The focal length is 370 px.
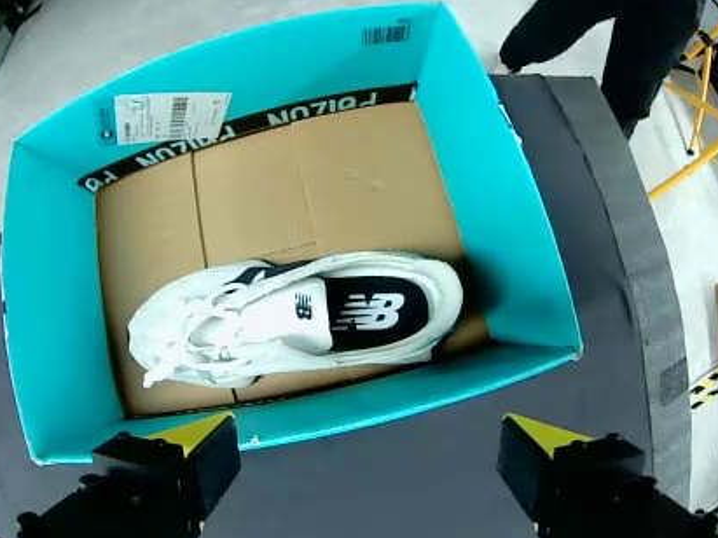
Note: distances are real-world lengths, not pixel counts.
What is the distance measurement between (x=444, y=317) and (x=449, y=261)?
0.119 m

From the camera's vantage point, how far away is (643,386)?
33.1cm

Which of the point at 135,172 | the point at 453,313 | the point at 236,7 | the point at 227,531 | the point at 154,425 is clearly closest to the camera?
the point at 453,313

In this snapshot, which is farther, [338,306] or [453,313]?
[338,306]

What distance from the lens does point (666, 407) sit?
0.326m

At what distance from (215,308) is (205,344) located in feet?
0.099

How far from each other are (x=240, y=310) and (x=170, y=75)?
20.1cm

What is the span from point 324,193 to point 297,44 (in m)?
0.150

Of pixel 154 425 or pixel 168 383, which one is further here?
pixel 168 383

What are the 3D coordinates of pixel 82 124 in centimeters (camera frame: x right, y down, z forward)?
(-25.2, -13.5, 24.6)

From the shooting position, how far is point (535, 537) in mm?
300

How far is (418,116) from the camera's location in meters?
0.374

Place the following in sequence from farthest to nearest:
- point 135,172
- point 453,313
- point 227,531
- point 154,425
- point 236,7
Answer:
1. point 236,7
2. point 135,172
3. point 227,531
4. point 154,425
5. point 453,313

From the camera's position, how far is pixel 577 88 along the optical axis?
0.402m

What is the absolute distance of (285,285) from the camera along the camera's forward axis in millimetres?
258

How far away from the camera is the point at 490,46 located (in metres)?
1.323

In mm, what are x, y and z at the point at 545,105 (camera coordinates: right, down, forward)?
(236, -212, 393)

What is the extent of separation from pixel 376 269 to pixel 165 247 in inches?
9.07

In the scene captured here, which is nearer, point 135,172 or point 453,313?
point 453,313

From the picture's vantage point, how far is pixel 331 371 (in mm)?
324

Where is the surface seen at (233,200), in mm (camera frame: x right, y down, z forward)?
(-129, -72, 359)

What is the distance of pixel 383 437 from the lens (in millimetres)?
324
